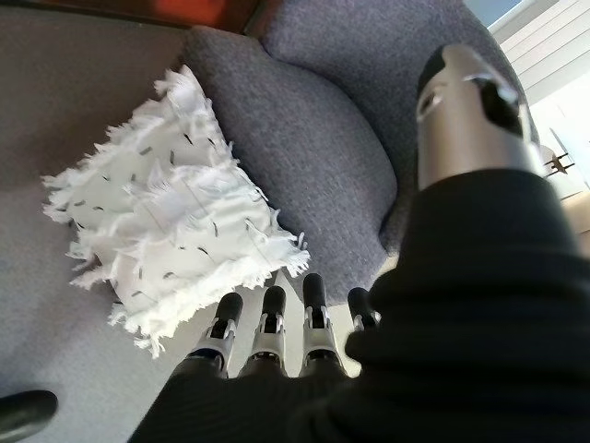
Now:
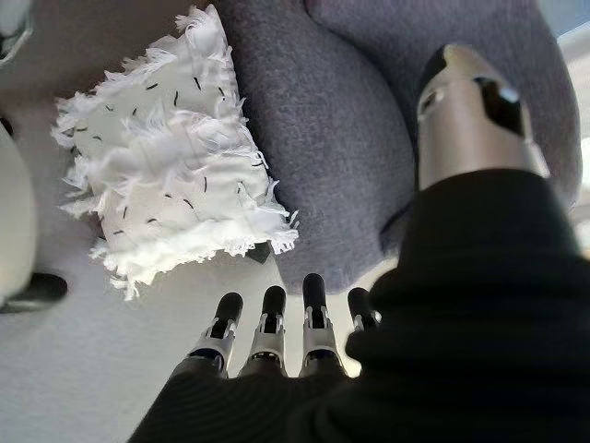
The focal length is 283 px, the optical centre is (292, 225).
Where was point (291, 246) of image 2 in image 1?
[306, 267]
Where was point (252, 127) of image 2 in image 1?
[243, 166]
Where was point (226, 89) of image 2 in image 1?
[214, 138]
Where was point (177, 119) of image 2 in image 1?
[177, 176]
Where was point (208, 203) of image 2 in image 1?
[222, 246]
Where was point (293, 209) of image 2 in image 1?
[299, 232]
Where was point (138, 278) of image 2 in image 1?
[161, 333]
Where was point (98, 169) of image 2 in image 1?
[105, 238]
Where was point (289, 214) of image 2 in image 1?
[296, 238]
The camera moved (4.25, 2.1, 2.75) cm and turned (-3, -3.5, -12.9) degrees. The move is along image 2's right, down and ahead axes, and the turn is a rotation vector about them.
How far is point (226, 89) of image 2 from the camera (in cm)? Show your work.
In image 1: (214, 138)
Lens distortion: small
Corrected for the turn = (214, 138) rotated by (3, 3.5, 12.9) degrees = (254, 109)
Parallax in x = 254 - 226 = 28 px
Pixels from centre = 254 - 292 = -38 px
Depth = (focal length * move right - pixels from centre * move ahead) / parallax = (283 * 4.25 - (-38) * 2.75) / 28 = (1202.75 - (-104.5)) / 28 = 1307.25 / 28 = 46.7 cm
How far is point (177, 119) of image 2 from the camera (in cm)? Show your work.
In image 1: (177, 176)
Lens distortion: small
Corrected for the turn = (177, 176) rotated by (3, 3.5, 12.9) degrees = (210, 139)
Parallax in x = 210 - 177 = 33 px
Pixels from centre = 210 - 292 = -82 px
Depth = (focal length * move right - pixels from centre * move ahead) / parallax = (283 * 4.25 - (-82) * 2.75) / 33 = (1202.75 - (-225.5)) / 33 = 1428.25 / 33 = 43.3 cm
